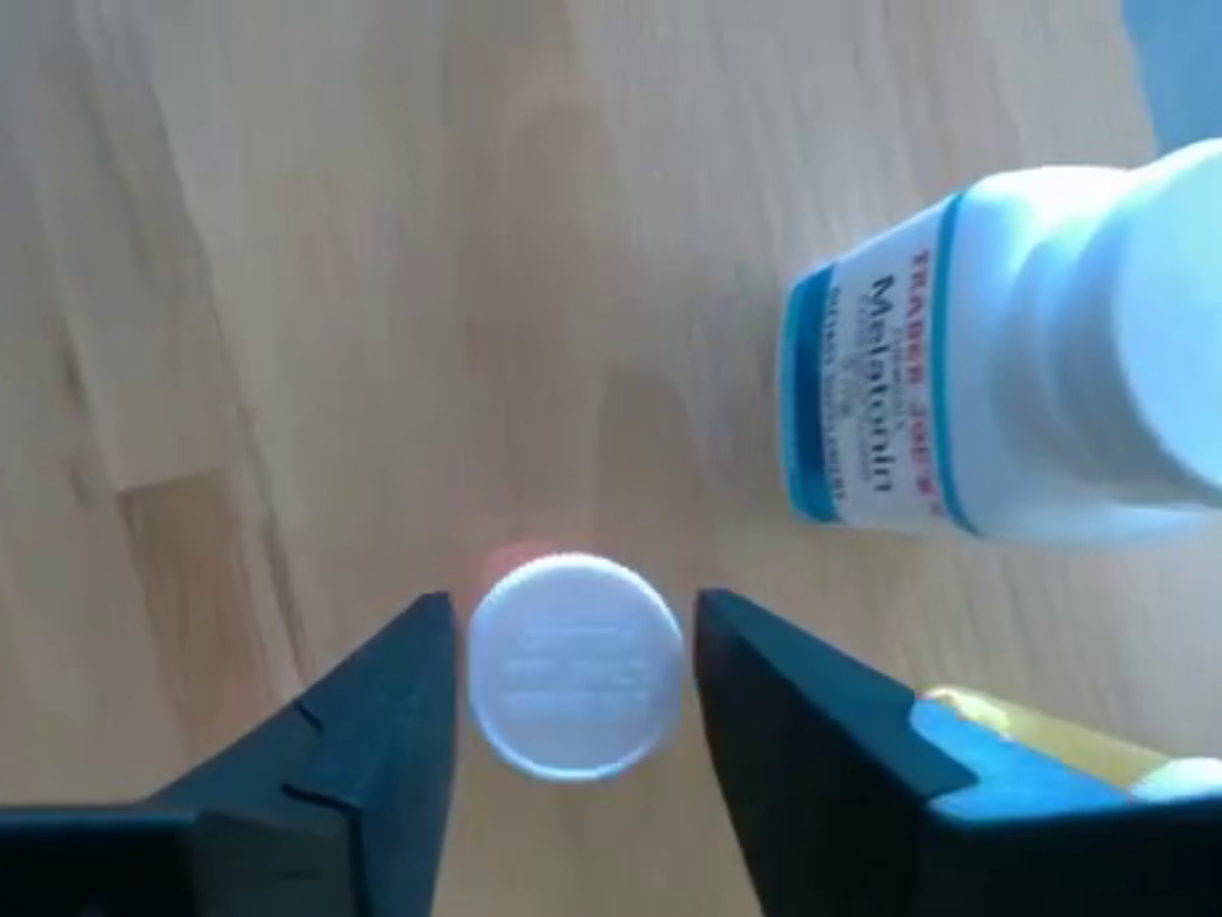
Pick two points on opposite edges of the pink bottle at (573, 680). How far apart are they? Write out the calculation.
True size ≈ 2.7 cm
Opposite edges: (573, 552), (573, 780)
Size in pixels = 780 − 552 = 228 px
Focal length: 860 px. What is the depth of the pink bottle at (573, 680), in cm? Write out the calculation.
Distance from the camera = focal length × true size ÷ size in pixels = 860 × 2.7 ÷ 228 = 10.2 cm
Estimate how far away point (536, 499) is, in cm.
16.1
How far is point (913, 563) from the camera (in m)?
0.17
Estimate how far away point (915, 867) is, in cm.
6.1
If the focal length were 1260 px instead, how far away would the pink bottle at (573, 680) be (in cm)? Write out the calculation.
Distance from the camera = focal length × true size ÷ size in pixels = 1260 × 2.7 ÷ 228 = 14.9 cm
